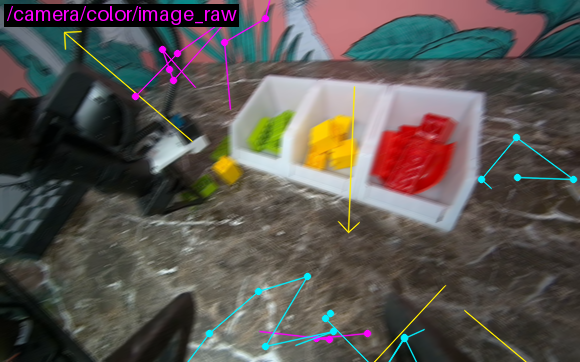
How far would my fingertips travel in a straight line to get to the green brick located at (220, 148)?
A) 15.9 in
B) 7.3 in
A
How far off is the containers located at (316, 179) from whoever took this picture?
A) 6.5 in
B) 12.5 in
B
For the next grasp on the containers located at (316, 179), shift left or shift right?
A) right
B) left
A
